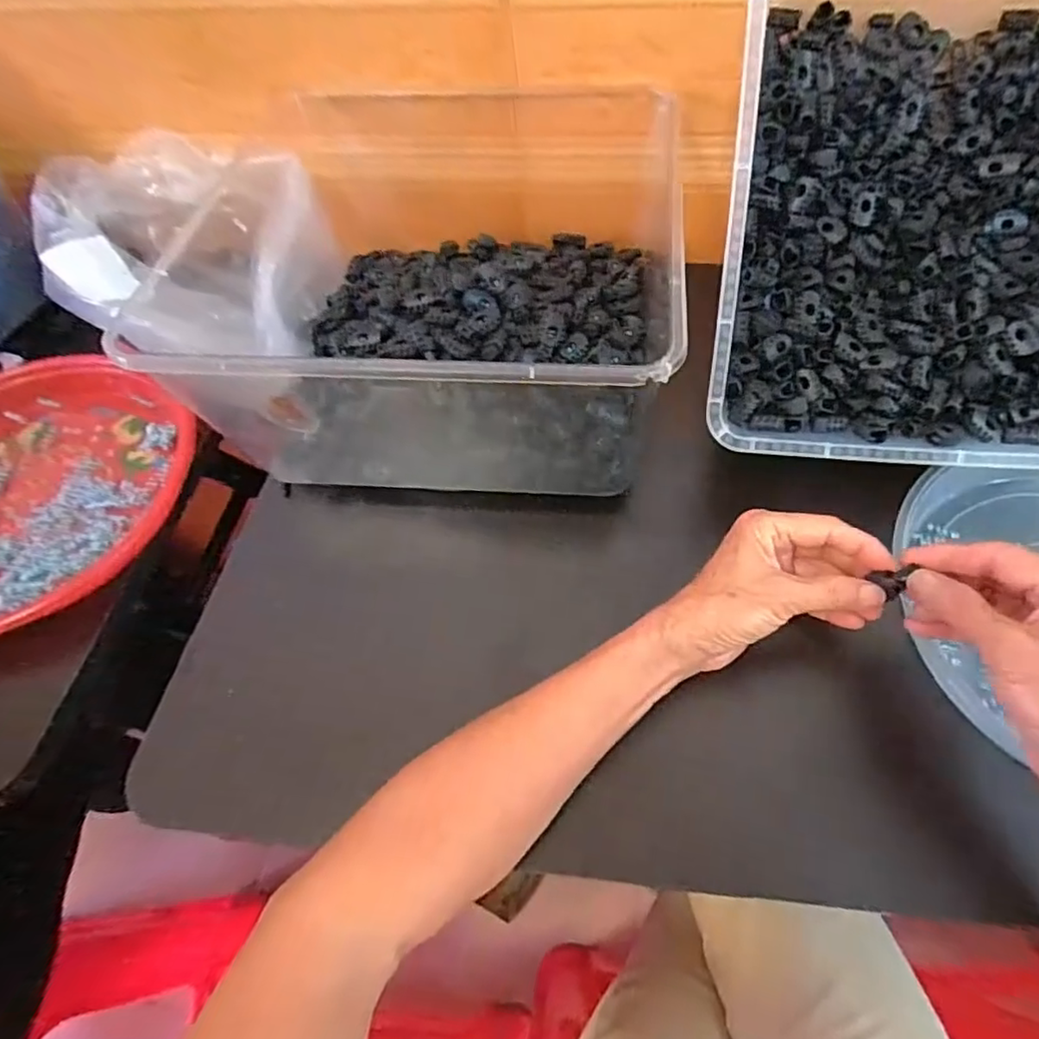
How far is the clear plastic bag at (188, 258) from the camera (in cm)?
50.0
